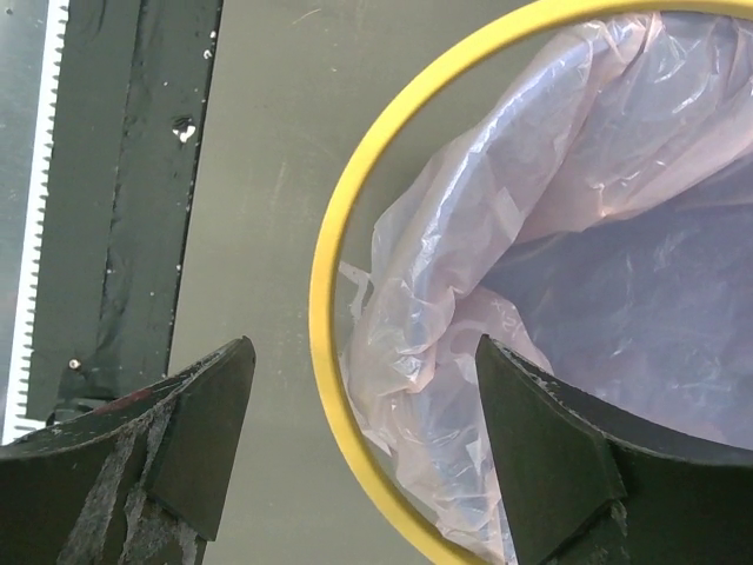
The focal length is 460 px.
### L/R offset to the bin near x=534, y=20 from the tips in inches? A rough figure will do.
right: 2

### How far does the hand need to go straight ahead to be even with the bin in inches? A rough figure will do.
4

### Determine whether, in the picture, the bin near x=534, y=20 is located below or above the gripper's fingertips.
above

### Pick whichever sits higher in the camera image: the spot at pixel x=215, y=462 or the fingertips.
the fingertips

